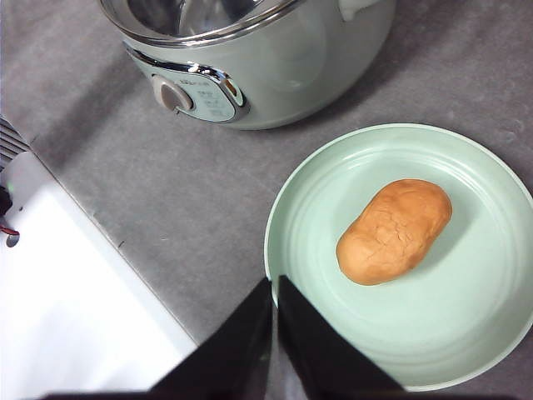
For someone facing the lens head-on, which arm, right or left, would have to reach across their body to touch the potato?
right

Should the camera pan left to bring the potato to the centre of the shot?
no

